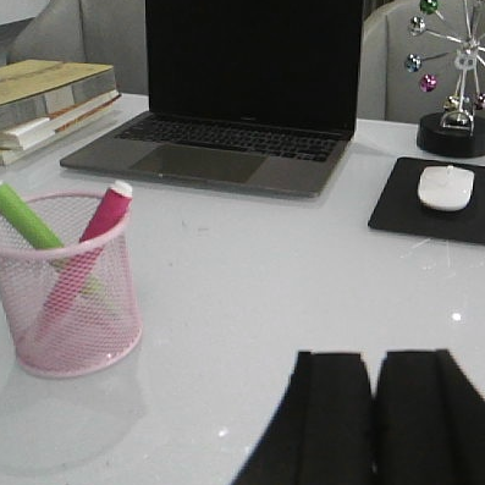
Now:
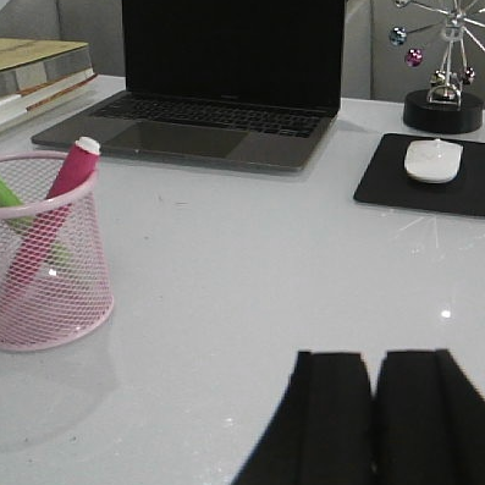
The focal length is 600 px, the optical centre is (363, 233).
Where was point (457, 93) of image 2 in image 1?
[470, 118]
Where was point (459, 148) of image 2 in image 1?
[471, 175]
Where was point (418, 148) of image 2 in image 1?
[431, 175]
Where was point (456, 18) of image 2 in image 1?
[470, 48]
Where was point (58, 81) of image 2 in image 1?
[84, 103]
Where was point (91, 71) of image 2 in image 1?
[115, 92]
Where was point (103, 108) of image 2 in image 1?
[127, 129]
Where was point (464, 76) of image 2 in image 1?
[477, 101]
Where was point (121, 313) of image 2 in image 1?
[148, 340]
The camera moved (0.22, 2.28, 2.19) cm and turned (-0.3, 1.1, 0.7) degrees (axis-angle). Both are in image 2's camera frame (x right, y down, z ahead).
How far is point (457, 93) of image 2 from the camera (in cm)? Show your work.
In image 1: (470, 118)
Lens distortion: small
Without the rotation = (470, 118) rotated by (0.3, -1.1, -0.7) degrees = (457, 114)
Disparity in y = 114 - 93 = 21 px
Pixels from centre = 114 - 233 = -119 px
Depth = (focal length · move down - pixels from centre · move ahead) / disparity = (600 · 2.28 - (-119) · 2.19) / 21 = (1368 - (-260.61)) / 21 = 1628.61 / 21 = 77.6 cm
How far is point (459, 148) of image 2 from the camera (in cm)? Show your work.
In image 1: (471, 175)
Lens distortion: small
Without the rotation = (471, 175) rotated by (0.3, -1.1, -0.7) degrees = (458, 171)
Disparity in y = 171 - 148 = 23 px
Pixels from centre = 171 - 233 = -62 px
Depth = (focal length · move down - pixels from centre · move ahead) / disparity = (600 · 2.28 - (-62) · 2.19) / 23 = (1368 - (-135.78)) / 23 = 1503.78 / 23 = 65.4 cm
